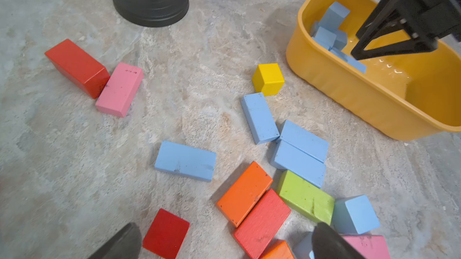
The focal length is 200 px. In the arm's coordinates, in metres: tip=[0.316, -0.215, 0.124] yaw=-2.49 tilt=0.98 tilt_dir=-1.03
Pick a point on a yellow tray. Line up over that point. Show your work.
Yellow tray: pixel (416, 86)
Going straight down, the gripper lands at: (210, 229)
Gap right in the image ≈ 0.317 m
Gap up in the image ≈ 0.187 m
Image right, in the arm's axes = (cos(yaw), sin(yaw)) = (cos(-2.49), sin(-2.49)) = (-0.795, -0.606)
Image up, in the arm's axes = (-sin(yaw), cos(yaw)) = (0.606, -0.795)
Move = gap right × image right + gap up × image up = 0.317 × (-0.795, -0.606) + 0.187 × (0.606, -0.795) = (-0.139, -0.341) m
New position = tip + move = (0.316, -0.215) + (-0.139, -0.341) = (0.177, -0.556) m
Length of the move = √((-0.139)² + (-0.341)²) = 0.368 m
Lined up before the move (within 0.02 m)? 0.368 ≥ 0.02, so no
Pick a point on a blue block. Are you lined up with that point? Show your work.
Blue block: pixel (180, 159)
Going straight down, the gripper lands at: (210, 229)
Gap right in the image ≈ -0.034 m
Gap up in the image ≈ 0.058 m
Image right, in the arm's axes = (cos(yaw), sin(yaw)) = (cos(-2.49), sin(-2.49)) = (-0.795, -0.606)
Image up, in the arm's axes = (-sin(yaw), cos(yaw)) = (0.606, -0.795)
Move = gap right × image right + gap up × image up = -0.034 × (-0.795, -0.606) + 0.058 × (0.606, -0.795) = (0.062, -0.026) m
New position = tip + move = (0.316, -0.215) + (0.062, -0.026) = (0.378, -0.241) m
Length of the move = √(0.062² + (-0.026)²) = 0.067 m
Lined up (within 0.02 m)? 0.067 ≥ 0.02, so no
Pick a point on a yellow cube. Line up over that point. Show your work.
Yellow cube: pixel (268, 79)
Going straight down, the gripper lands at: (210, 229)
Gap right in the image ≈ 0.062 m
Gap up in the image ≈ 0.153 m
Image right, in the arm's axes = (cos(yaw), sin(yaw)) = (cos(-2.49), sin(-2.49)) = (-0.795, -0.606)
Image up, in the arm's axes = (-sin(yaw), cos(yaw)) = (0.606, -0.795)
Move = gap right × image right + gap up × image up = 0.062 × (-0.795, -0.606) + 0.153 × (0.606, -0.795) = (0.043, -0.159) m
New position = tip + move = (0.316, -0.215) + (0.043, -0.159) = (0.359, -0.374) m
Length of the move = √(0.043² + (-0.159)²) = 0.165 m
Lined up before the move (within 0.02 m)? 0.165 ≥ 0.02, so no
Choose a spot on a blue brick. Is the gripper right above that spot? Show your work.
Blue brick: pixel (355, 219)
Going straight down, the gripper lands at: (210, 229)
Gap right in the image ≈ 0.139 m
Gap up in the image ≈ 0.007 m
Image right, in the arm's axes = (cos(yaw), sin(yaw)) = (cos(-2.49), sin(-2.49)) = (-0.795, -0.606)
Image up, in the arm's axes = (-sin(yaw), cos(yaw)) = (0.606, -0.795)
Move = gap right × image right + gap up × image up = 0.139 × (-0.795, -0.606) + 0.007 × (0.606, -0.795) = (-0.106, -0.090) m
New position = tip + move = (0.316, -0.215) + (-0.106, -0.090) = (0.210, -0.305) m
Length of the move = √((-0.106)² + (-0.090)²) = 0.139 m
Lined up (within 0.02 m)? 0.139 ≥ 0.02, so no
